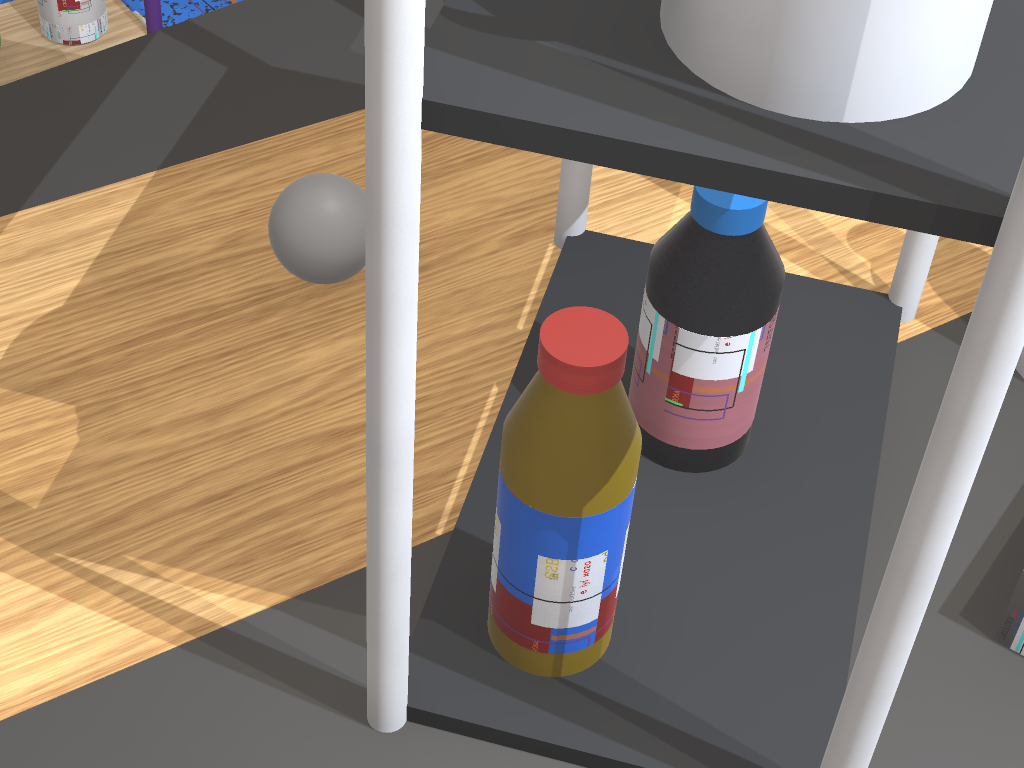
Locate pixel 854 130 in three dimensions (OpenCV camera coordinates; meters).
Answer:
(0.092, -0.068, 0.454)

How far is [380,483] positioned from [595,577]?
0.11 metres

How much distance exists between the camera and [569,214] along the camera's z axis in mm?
847

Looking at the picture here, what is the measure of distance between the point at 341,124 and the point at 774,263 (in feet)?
1.08

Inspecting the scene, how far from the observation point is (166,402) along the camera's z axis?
77.0 centimetres

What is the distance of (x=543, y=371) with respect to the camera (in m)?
0.57

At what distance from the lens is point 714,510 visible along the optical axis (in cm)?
72.9

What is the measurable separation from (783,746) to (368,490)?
20.2 centimetres

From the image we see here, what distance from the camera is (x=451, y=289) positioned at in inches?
32.93

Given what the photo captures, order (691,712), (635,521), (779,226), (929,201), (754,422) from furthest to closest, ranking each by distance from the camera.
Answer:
(779,226) → (754,422) → (635,521) → (691,712) → (929,201)

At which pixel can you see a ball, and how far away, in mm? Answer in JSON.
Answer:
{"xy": [320, 228], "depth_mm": 796}

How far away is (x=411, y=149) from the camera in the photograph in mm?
459

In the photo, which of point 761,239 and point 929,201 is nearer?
point 929,201

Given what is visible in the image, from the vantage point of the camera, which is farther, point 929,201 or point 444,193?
point 444,193

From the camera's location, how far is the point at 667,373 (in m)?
0.71

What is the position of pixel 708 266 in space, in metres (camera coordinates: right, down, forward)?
(0.078, -0.047, 0.674)

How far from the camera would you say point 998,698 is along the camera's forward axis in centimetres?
67.9

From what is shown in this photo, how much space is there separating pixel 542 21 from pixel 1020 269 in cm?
15.1
